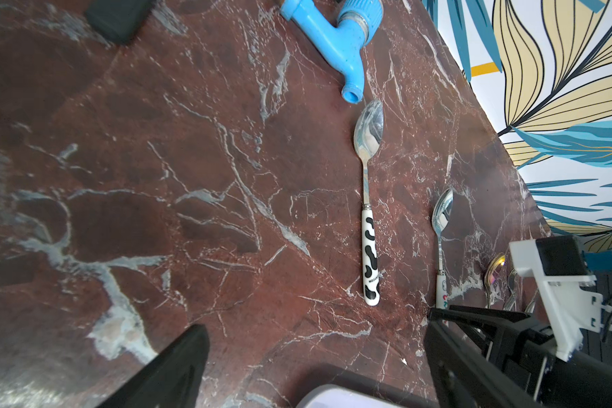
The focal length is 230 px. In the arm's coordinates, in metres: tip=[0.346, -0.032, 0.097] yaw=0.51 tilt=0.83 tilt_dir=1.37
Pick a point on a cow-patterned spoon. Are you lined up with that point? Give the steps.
Cow-patterned spoon: pixel (370, 254)
Where the gripper would land if it went straight down: (248, 292)
Gap right in the image: about 0.108 m
Gap up in the image: about 0.021 m
Image right, in the arm's axes = (cos(yaw), sin(yaw)) = (cos(0.51), sin(0.51)) = (0.873, 0.488)
Image up, in the arm's axes = (-sin(yaw), cos(yaw)) = (-0.488, 0.873)
Move = gap right * image right + gap up * image up = 0.108 * (0.873, 0.488) + 0.021 * (-0.488, 0.873) = (0.084, 0.071) m
New position = tip + move = (0.346, -0.032) + (0.084, 0.071) = (0.430, 0.039) m
Length of the move = sqrt(0.084^2 + 0.071^2) = 0.110 m
Lined up (within 0.02 m)? 0.110 >= 0.02, so no
